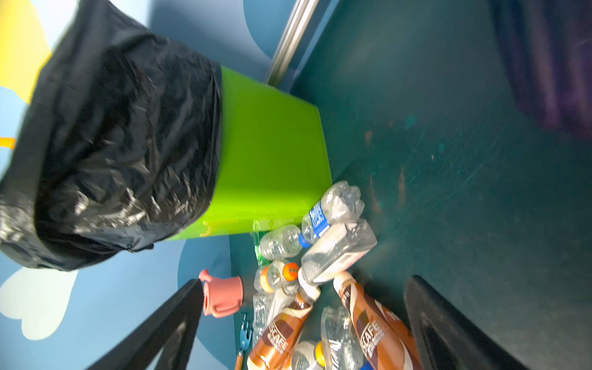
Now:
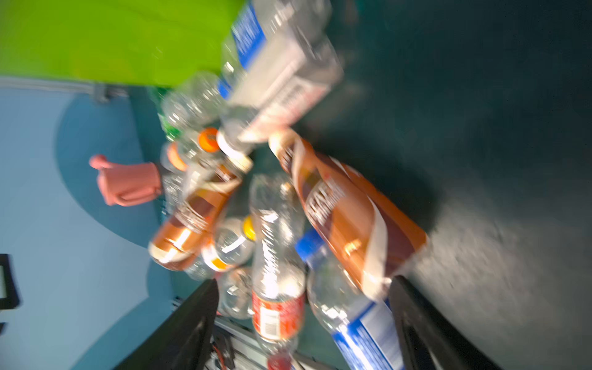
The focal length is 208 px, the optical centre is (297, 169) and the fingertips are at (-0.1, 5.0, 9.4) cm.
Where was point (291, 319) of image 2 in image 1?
out of view
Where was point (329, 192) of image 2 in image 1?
[374, 332]
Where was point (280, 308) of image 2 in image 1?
out of view
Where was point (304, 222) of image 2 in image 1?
[362, 354]
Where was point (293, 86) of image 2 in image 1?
[345, 255]
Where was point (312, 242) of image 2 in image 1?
out of view
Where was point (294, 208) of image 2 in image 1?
[353, 339]
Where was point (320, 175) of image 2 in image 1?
[367, 318]
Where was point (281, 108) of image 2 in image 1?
[340, 264]
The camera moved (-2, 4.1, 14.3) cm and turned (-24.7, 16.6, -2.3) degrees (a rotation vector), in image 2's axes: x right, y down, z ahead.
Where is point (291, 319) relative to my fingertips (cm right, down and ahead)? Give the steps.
Match in image 1: out of view, so can't triangulate
Estimated depth ≈ 21.9 cm
Right of the camera ≈ -0.6 cm
Down from the camera ≈ 14.8 cm
From the fingertips = (right, down, depth) − fingertips = (-0.6, 14.8, 21.9) − (-0.1, 5.0, 9.4) = (-0.5, 9.8, 12.5) cm
Would the fingertips close on that exact spot? no
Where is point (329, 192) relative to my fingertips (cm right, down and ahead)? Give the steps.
Match in image 1: (374, 332)
Lens distortion: small, but non-square pixels can throw off triangulation
Estimated depth ≈ 15.2 cm
Right of the camera = (x − centre x) × depth ÷ focal length = (329 − 297) × 15.2 ÷ 208 = 2.3 cm
Down from the camera = (y − centre y) × depth ÷ focal length = (192 − 169) × 15.2 ÷ 208 = 1.7 cm
From the fingertips = (right, down, depth) − fingertips = (2.3, 1.7, 15.2) − (-0.1, 5.0, 9.4) = (2.4, -3.3, 5.8) cm
Would the fingertips close on that exact spot? no
